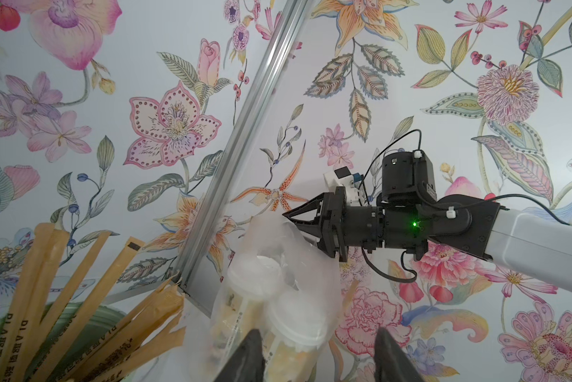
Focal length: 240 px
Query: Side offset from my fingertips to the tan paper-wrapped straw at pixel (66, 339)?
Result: Left 0.207 meters
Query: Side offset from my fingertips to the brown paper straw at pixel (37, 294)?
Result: Left 0.215 meters
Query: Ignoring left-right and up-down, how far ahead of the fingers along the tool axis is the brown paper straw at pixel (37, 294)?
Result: 0.072 meters
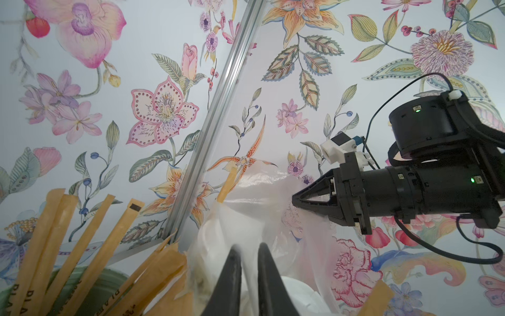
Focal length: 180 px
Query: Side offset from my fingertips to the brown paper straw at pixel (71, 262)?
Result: Left 0.148 meters
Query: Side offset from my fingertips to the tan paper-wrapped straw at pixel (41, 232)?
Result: Left 0.158 meters
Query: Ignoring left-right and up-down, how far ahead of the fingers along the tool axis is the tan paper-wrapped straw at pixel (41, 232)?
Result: 0.032 meters
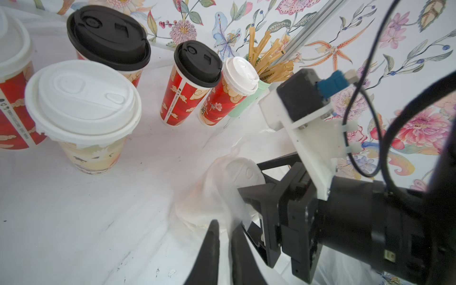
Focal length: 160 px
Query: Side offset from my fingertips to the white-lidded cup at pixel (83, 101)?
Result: Left 0.129 meters
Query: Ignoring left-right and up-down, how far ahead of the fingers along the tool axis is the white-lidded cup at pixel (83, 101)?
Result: 0.081 meters
